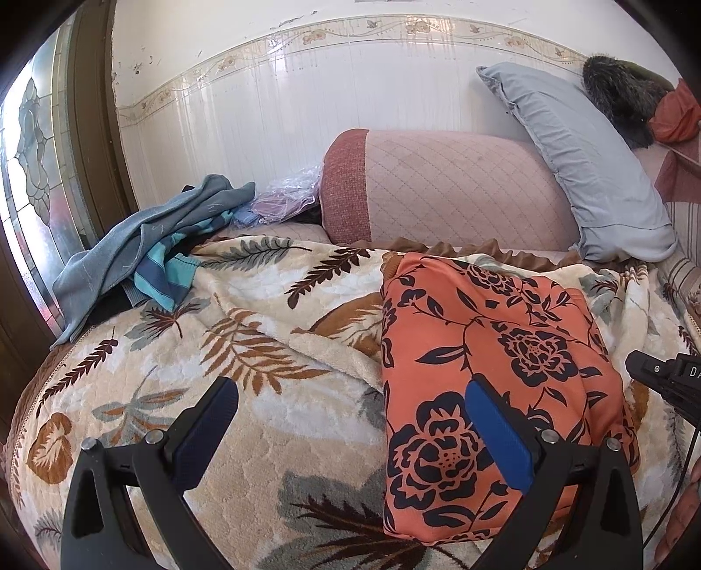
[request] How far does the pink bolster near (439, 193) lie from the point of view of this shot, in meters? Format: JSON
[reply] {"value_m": 0.451}
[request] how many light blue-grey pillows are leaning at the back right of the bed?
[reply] There is one light blue-grey pillow.
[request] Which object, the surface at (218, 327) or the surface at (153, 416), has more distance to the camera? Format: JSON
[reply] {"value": "surface at (218, 327)"}
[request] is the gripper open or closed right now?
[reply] open
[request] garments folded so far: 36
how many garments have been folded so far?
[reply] 36 garments have been folded so far.
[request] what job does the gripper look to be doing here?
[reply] folding the orange floral fabric
